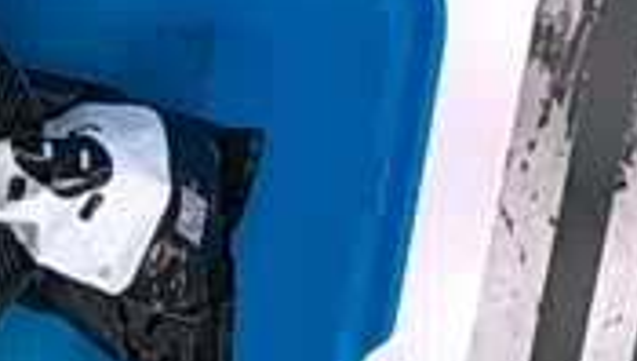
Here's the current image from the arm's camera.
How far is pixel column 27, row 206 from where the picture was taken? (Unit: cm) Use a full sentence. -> The z-distance from the camera to pixel column 27, row 206 is 18.2 cm.
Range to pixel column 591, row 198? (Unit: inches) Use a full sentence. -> Pixel column 591, row 198 sits 88.6 in from the camera.
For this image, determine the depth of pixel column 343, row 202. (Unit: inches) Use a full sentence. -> The estimated depth of pixel column 343, row 202 from the camera is 9.5 in.
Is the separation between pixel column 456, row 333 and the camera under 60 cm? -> Yes
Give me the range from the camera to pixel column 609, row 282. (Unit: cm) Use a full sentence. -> The distance between the lens and pixel column 609, row 282 is 242.8 cm.
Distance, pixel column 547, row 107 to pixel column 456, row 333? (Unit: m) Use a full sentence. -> Pixel column 547, row 107 and pixel column 456, row 333 sit about 1.671 m from each other.
